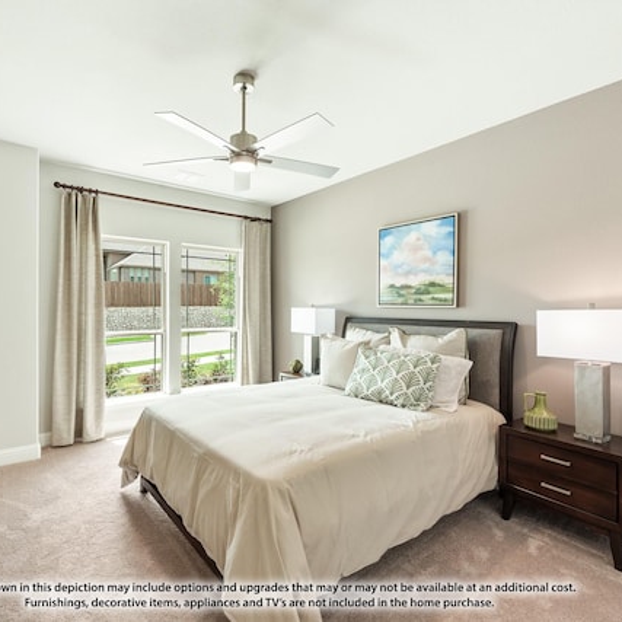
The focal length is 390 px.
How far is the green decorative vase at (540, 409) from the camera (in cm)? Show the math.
Edge pixels: (540, 391), (540, 431)
Physical span ~ 25.4 cm
Span in pixels = 431 - 391 = 40 px
Depth = focal length * physical span / span in pixels = 390 * 25.4 / 40 = 247.7 cm
